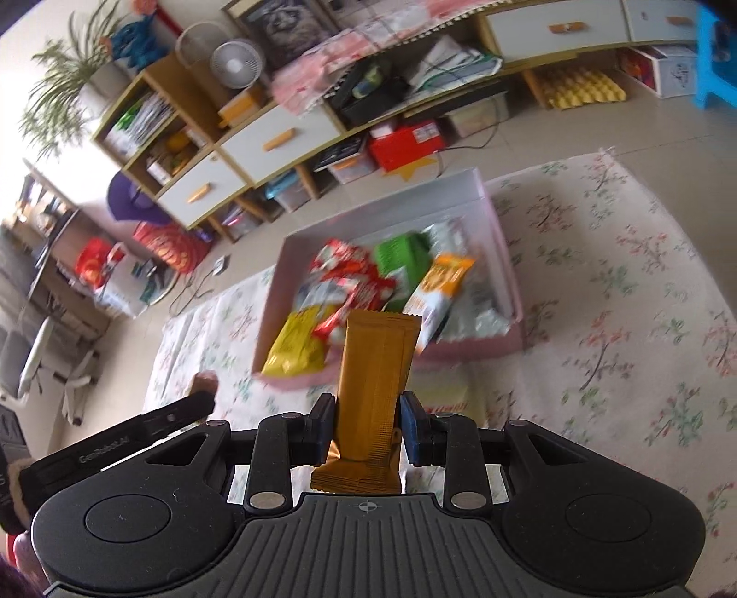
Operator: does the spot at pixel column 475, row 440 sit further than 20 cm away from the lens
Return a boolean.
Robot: False
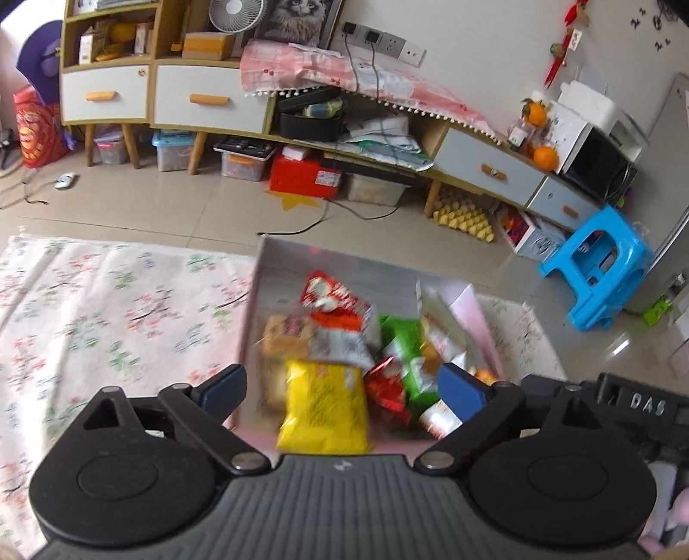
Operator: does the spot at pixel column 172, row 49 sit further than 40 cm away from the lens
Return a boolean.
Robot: True
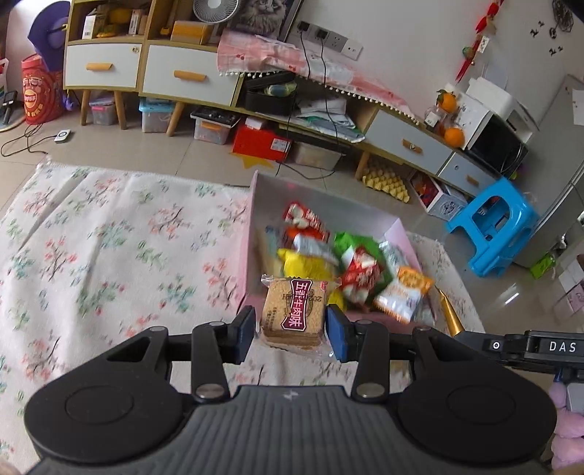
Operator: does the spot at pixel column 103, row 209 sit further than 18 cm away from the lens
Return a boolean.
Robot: True
